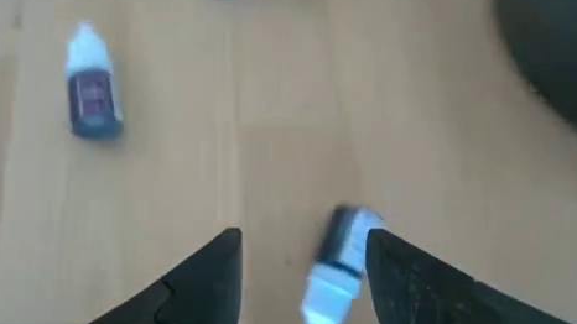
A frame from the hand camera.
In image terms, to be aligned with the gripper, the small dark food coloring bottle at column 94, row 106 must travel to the right.
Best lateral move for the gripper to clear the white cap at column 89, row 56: right.
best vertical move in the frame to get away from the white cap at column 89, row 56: down
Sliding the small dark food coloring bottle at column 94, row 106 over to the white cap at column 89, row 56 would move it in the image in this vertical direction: up.
